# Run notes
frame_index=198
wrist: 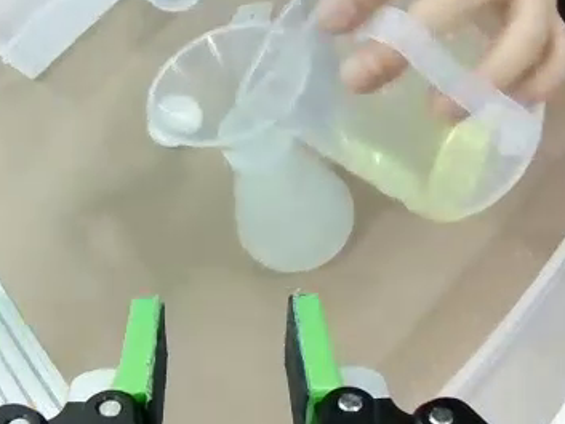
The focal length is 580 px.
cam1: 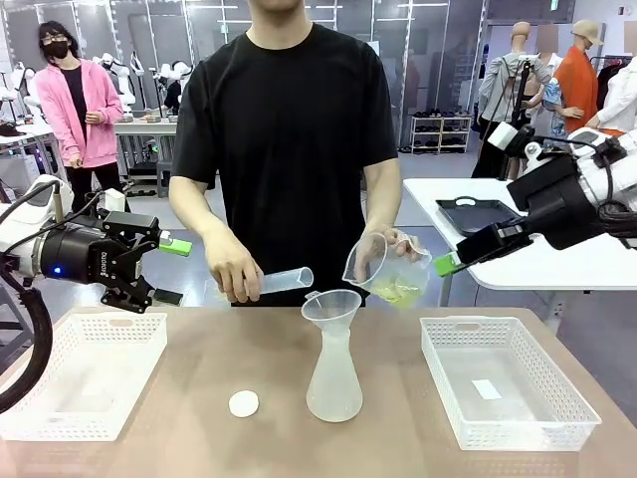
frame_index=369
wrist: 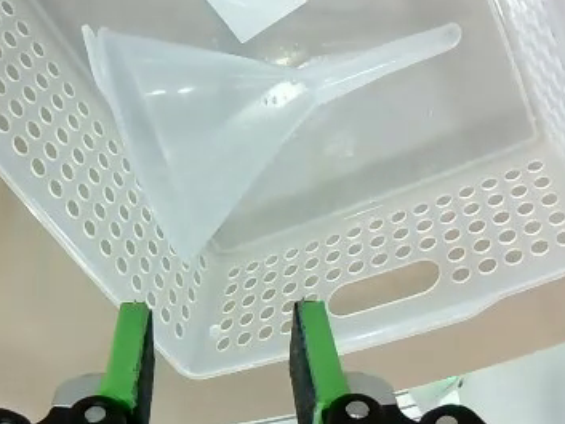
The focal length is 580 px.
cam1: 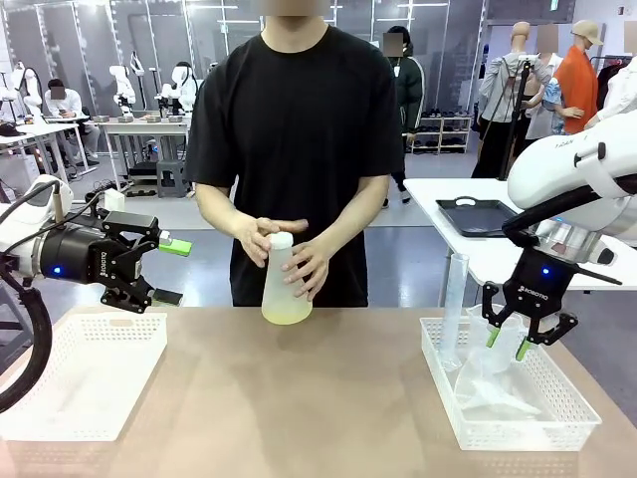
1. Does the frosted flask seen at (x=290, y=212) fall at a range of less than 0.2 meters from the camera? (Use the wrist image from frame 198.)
No.
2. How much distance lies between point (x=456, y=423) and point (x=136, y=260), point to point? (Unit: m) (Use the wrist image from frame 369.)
0.191
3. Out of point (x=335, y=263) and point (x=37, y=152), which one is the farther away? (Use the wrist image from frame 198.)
point (x=37, y=152)
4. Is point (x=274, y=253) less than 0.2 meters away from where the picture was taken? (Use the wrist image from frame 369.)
No.
